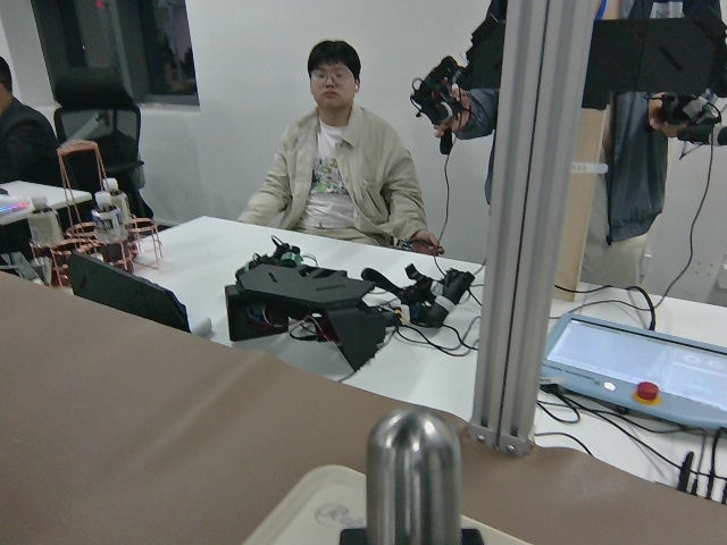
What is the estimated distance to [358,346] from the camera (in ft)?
2.91

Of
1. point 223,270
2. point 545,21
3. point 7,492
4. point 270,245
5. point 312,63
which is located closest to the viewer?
point 545,21

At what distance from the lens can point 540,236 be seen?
1.535 ft

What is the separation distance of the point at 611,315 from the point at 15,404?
1029mm

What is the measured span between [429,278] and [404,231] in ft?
2.71

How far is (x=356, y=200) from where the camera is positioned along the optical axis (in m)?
1.95

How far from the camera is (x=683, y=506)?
503 mm

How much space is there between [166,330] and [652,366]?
30.72 inches

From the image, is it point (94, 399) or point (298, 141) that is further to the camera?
point (298, 141)

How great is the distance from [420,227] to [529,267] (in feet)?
4.49

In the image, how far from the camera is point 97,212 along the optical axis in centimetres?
118.9

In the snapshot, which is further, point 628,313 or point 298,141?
point 298,141

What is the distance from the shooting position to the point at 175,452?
590 mm

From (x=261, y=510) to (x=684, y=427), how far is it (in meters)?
0.60

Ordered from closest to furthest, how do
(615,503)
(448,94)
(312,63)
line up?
1. (615,503)
2. (448,94)
3. (312,63)

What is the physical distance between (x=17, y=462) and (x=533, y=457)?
0.57m

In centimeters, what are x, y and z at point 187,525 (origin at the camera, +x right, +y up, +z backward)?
(-16.9, -24.3, -50.0)

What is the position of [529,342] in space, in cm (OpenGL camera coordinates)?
(16.1, -7.0, -51.3)

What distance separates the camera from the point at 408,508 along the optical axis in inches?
5.17

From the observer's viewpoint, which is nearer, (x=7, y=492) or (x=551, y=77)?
(x=551, y=77)

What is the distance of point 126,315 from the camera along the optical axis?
89.1cm

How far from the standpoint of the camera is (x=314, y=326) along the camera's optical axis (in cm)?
100.6

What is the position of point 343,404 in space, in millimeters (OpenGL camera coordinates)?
(-27, -169, -660)
